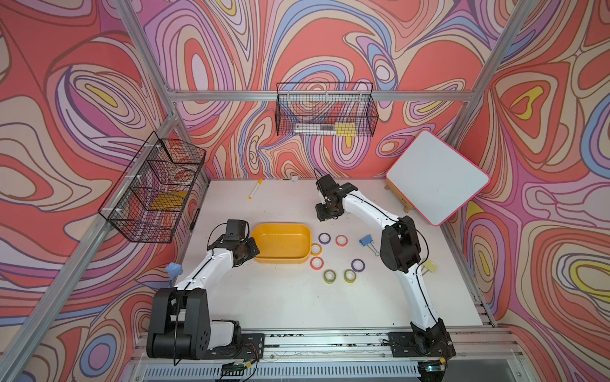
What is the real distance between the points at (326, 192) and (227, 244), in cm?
37.3
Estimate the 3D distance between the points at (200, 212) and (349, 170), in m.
0.77
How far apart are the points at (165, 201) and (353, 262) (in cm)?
70.1
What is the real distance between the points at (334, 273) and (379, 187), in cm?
54.3
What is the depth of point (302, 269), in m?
0.92
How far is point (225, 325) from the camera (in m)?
0.62
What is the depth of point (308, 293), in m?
0.86
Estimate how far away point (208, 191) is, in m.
1.19
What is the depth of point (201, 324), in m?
0.43
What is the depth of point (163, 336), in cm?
42.5
